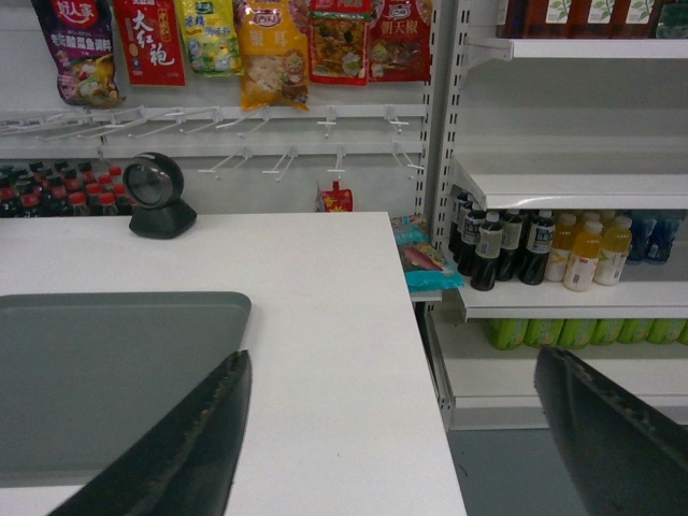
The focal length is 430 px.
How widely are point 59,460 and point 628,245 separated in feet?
3.93

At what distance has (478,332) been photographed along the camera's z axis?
136.4 cm

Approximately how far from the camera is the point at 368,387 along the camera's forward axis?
0.43m

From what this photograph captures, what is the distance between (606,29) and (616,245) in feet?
1.62

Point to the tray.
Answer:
(108, 376)

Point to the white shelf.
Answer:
(571, 183)

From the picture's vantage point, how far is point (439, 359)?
1.27 metres

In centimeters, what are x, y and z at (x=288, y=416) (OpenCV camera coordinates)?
(-6.0, 13.9, 40.3)

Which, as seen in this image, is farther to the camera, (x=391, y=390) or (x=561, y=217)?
(x=561, y=217)

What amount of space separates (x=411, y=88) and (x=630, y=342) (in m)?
1.00

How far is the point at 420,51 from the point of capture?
3.346 ft

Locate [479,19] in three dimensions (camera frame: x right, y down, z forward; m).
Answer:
(0.308, -0.600, 1.045)

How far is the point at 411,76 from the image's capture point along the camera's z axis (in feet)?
3.46

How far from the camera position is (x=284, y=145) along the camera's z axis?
3.818 feet

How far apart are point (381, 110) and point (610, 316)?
2.564ft

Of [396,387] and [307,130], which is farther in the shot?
[307,130]

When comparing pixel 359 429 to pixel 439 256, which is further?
pixel 439 256

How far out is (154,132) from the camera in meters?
1.13

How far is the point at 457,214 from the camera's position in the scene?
1.21 m
